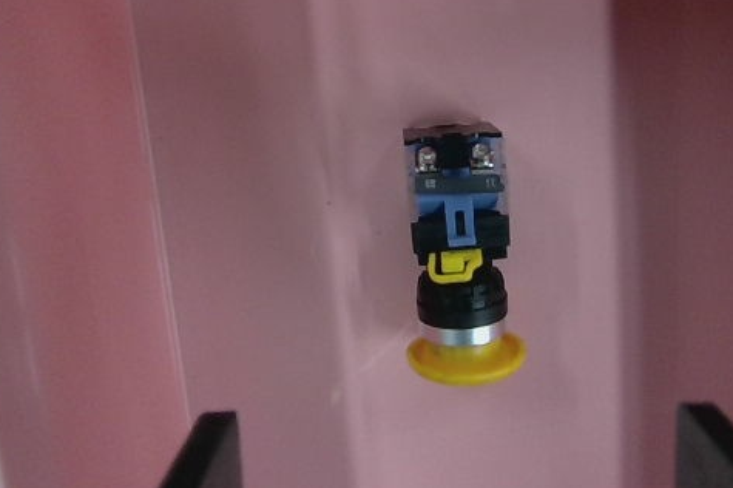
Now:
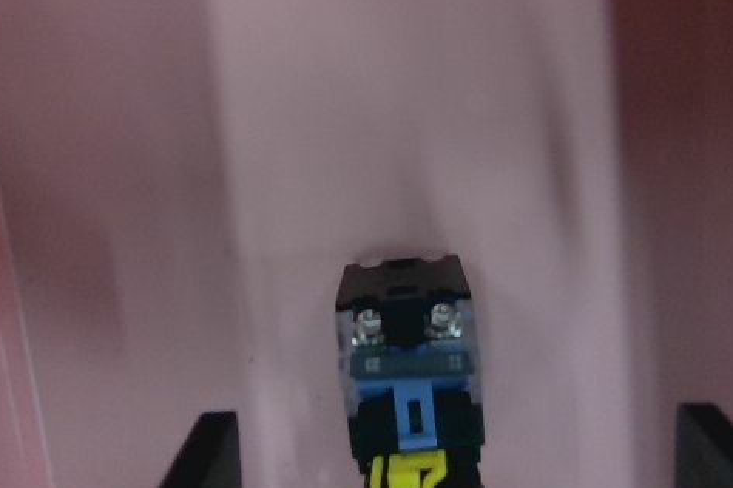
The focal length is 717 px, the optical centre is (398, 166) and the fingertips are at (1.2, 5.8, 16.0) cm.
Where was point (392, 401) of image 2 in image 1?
[443, 211]
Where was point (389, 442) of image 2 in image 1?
[441, 242]
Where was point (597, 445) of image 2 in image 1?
[591, 272]
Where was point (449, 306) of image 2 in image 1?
[486, 146]
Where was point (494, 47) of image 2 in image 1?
out of view
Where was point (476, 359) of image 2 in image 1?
[504, 182]
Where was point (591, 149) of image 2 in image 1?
[591, 46]
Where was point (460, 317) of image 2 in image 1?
[493, 154]
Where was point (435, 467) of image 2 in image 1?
[474, 258]
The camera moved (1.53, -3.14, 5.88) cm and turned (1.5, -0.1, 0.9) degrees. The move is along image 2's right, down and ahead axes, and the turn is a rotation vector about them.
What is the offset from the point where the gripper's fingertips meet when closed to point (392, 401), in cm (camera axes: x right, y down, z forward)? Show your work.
Match in image 1: (443, 211)
Lens distortion: small
With the camera's turn undone = (443, 211) rotated by (-1.5, 0.1, -0.9) degrees = (445, 229)
Shift in y = 229 - 401 = -172 px
Pixels from centre = 229 - 166 = 63 px
Depth = (focal length × move down - pixels from centre × move ahead) / shift = (717 × (-3.14) - 63 × 5.88) / (-172) = (-2251.38 - 370.44) / (-172) = -2621.82 / (-172) = 15.2 cm
Right of the camera = (x - centre x) × depth / focal length = (392 - 398) × 15.2 / 717 = -0.1 cm
Down from the camera = (y - centre y) × depth / focal length = (401 - 166) × 15.2 / 717 = 5.0 cm
From the fingertips = (right, down, depth) - fingertips = (-0.1, 5.0, 15.2) - (1.2, 5.8, 16.0) = (-1.3, -0.8, -0.8) cm
Would the fingertips close on that exact spot? yes
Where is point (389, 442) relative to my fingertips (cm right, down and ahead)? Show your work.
Match in image 1: (441, 242)
Lens distortion: small
With the camera's turn undone = (441, 242) rotated by (-1.5, 0.1, -0.9) degrees = (444, 260)
Shift in y = 260 - 442 = -182 px
Pixels from centre = 260 - 166 = 94 px
Depth = (focal length × move down - pixels from centre × move ahead) / shift = (717 × (-3.14) - 94 × 5.88) / (-182) = (-2251.38 - 552.72) / (-182) = -2804.1 / (-182) = 15.4 cm
Right of the camera = (x - centre x) × depth / focal length = (389 - 398) × 15.4 / 717 = -0.2 cm
Down from the camera = (y - centre y) × depth / focal length = (442 - 166) × 15.4 / 717 = 5.9 cm
From the fingertips = (right, down, depth) - fingertips = (-0.2, 5.9, 15.4) - (1.2, 5.8, 16.0) = (-1.4, 0.1, -0.6) cm
Would the fingertips close on that exact spot? yes
